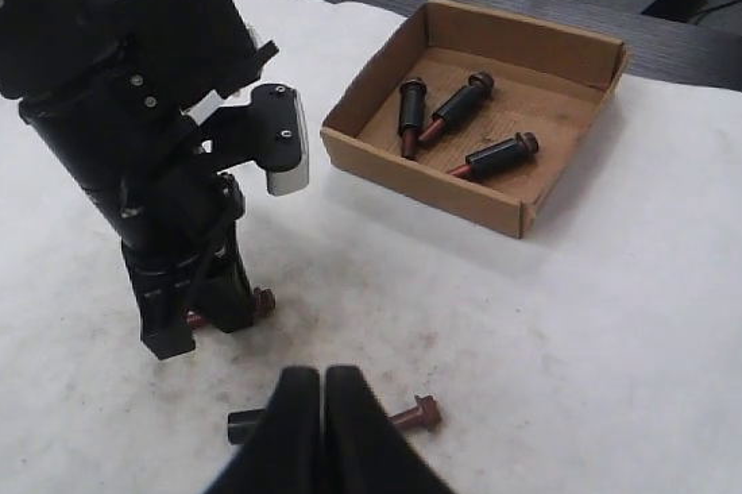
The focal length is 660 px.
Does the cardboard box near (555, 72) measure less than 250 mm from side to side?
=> Yes.
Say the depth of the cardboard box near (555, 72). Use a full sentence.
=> The distance from the camera to the cardboard box near (555, 72) is 49.8 cm.
